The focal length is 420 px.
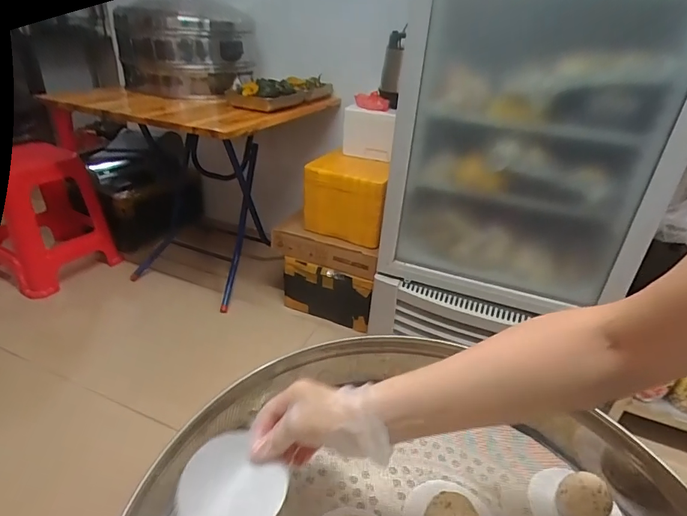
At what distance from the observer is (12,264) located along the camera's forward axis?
5.037 ft

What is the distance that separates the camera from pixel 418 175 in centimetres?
116.7

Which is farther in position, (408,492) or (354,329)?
(354,329)

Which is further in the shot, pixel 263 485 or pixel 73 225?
pixel 73 225

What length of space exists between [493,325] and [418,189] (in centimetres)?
44.3

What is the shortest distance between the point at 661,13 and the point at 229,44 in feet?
4.020

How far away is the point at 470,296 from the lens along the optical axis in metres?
1.226

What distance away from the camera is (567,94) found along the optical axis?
1.007 metres

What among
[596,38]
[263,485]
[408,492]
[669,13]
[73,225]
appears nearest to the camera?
[263,485]

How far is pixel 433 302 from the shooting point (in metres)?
1.254

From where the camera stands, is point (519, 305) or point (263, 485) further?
point (519, 305)

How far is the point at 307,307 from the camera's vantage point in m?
1.599

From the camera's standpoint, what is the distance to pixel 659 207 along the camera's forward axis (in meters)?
0.971

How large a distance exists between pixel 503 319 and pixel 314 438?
0.948 meters

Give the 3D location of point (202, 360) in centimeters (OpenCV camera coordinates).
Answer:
(-49.2, 35.7, 146.4)

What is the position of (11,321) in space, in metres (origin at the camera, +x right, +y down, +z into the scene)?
(-1.106, 0.211, 1.396)

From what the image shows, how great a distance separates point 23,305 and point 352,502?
153.3 centimetres

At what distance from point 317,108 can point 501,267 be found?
2.801 feet

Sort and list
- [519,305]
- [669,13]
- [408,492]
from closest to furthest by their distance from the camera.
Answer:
[408,492] → [669,13] → [519,305]

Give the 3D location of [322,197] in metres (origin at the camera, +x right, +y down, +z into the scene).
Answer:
(-0.070, -0.204, 1.415)

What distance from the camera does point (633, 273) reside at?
40.89 inches

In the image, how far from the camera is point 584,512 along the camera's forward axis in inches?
16.87

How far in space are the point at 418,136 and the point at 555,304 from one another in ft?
1.921
